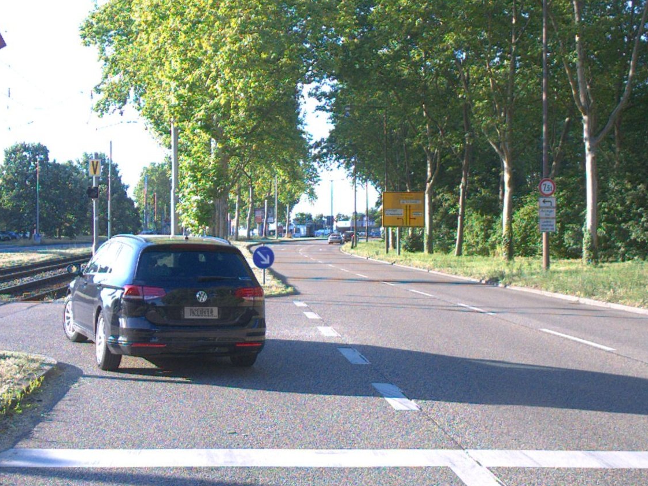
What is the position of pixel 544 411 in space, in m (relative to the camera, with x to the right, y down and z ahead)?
(1.94, 1.42, 8.47)

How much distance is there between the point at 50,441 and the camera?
269 inches

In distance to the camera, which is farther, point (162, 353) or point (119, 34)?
point (119, 34)

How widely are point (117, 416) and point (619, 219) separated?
4439 cm

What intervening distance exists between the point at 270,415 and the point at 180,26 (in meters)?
24.9

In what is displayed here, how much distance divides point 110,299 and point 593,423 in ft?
15.2

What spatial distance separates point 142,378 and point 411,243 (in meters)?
69.2

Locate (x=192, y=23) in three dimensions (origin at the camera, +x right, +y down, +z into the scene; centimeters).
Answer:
(-445, -706, 3115)

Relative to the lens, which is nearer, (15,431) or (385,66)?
(15,431)

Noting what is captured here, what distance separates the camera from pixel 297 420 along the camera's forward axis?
7.74 m

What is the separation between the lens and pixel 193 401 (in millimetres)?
8735

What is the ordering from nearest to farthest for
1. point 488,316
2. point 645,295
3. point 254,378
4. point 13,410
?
point 13,410, point 254,378, point 488,316, point 645,295

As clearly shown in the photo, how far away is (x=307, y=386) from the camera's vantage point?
956 centimetres

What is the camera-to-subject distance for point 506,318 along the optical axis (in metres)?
18.7

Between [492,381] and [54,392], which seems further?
[492,381]

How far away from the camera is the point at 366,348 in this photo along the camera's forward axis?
12829mm

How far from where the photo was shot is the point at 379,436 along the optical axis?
282 inches

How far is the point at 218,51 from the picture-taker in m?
30.9

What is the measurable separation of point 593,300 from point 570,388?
15.3m

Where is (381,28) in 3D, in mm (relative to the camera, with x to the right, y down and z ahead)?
(3018, -10870, 49863)

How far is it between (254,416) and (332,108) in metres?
70.4

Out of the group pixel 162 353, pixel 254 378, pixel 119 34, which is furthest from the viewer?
pixel 119 34

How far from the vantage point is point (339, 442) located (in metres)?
7.05
